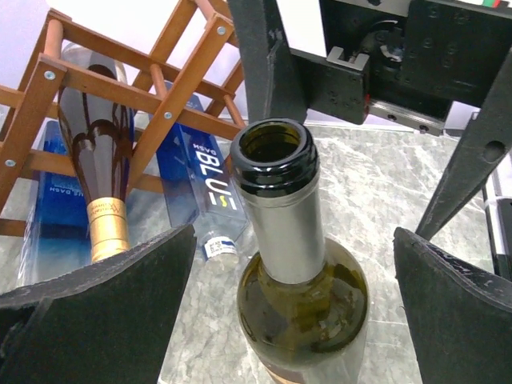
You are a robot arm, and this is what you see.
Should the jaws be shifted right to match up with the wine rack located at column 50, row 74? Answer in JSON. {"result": false}
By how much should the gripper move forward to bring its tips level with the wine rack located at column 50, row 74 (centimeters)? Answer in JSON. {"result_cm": 18.3}
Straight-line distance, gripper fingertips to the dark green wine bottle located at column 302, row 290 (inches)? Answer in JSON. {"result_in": 1.1}
